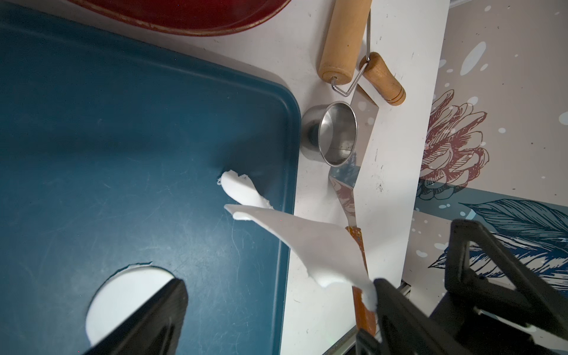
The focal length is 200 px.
For this image, determine the depth of the blue board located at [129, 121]. 0.139 m
The wooden roller located at [377, 74] relative to the end effector axis, up/down, as seen from the wrist camera? 0.078 m up
What's the lateral misalignment of the blue board relative to the jaws? 0.105 m left
Sideways adjustment for the wooden roller located at [377, 74]? 0.131 m right
